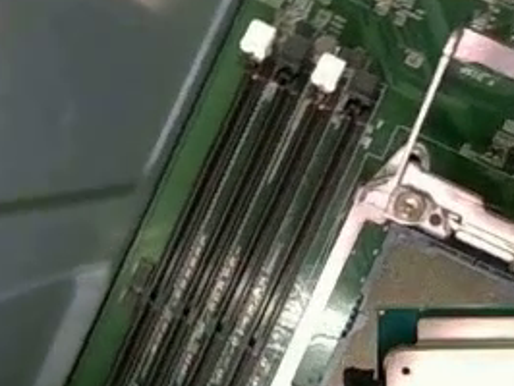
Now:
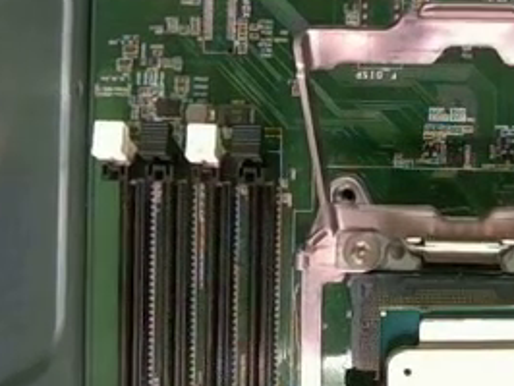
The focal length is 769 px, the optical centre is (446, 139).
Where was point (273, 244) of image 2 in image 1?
[341, 172]
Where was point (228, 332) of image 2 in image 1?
[276, 225]
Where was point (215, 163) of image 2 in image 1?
[329, 90]
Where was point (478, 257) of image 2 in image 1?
[496, 250]
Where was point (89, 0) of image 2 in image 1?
out of view
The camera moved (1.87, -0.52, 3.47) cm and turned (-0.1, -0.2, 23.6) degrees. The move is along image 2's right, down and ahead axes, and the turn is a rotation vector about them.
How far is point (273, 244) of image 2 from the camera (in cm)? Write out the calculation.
Match in image 1: (341, 172)
Lens distortion: small
Corrected for the turn = (341, 172) rotated by (0.1, 0.2, -23.6) degrees = (365, 209)
Disparity in x = 365 - 273 = 92 px
Pixels from centre = 365 - 446 = -81 px
Depth = (focal length × move right - pixels from centre × move ahead) / disparity = (769 × 1.87 - (-81) × 3.47) / 92 = (1438.03 - (-281.07)) / 92 = 1719.1 / 92 = 18.7 cm
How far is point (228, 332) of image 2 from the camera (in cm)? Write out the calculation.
Match in image 1: (276, 225)
Lens distortion: small
Corrected for the turn = (276, 225) rotated by (0.1, 0.2, -23.6) degrees = (327, 284)
Disparity in x = 327 - 228 = 99 px
Pixels from centre = 327 - 446 = -119 px
Depth = (focal length × move right - pixels from centre × move ahead) / disparity = (769 × 1.87 - (-119) × 3.47) / 99 = (1438.03 - (-412.93)) / 99 = 1850.96 / 99 = 18.7 cm
